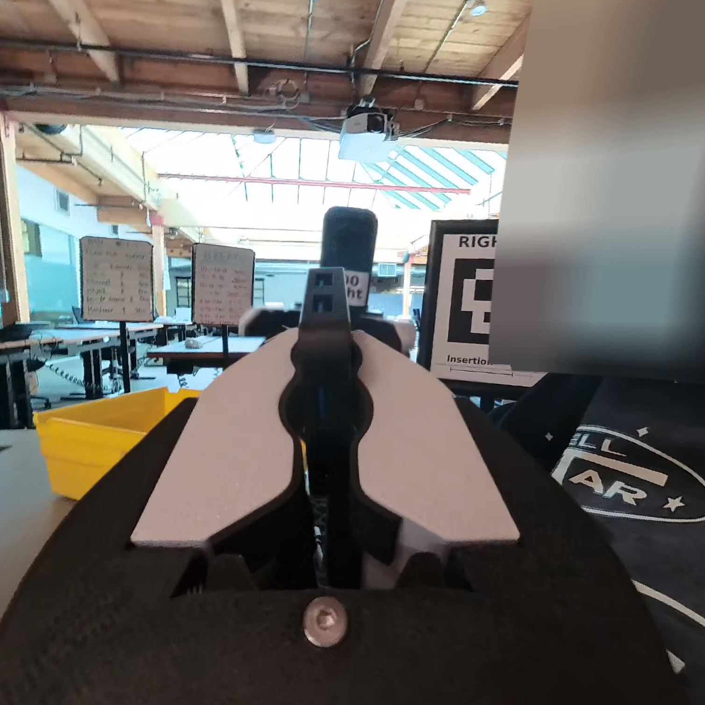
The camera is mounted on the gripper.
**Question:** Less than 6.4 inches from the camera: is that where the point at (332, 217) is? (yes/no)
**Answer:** no

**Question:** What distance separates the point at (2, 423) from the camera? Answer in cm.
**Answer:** Close to 263.7 centimeters.

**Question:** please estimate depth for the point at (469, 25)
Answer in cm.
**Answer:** The point at (469, 25) sits about 340.4 centimeters away.

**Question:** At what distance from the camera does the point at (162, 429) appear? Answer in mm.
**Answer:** I'd say 82 millimeters.

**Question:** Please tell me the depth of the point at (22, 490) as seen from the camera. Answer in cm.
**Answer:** 45.1 centimeters, roughly.

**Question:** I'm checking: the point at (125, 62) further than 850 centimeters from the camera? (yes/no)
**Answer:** no

